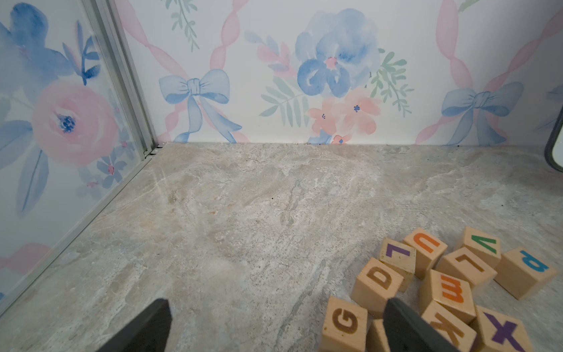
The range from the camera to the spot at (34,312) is 199 millimeters.
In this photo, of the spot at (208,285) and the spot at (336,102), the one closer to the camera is the spot at (208,285).
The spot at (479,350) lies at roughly 158 millimeters from the camera.
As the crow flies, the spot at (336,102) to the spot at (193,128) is 310 millimeters.
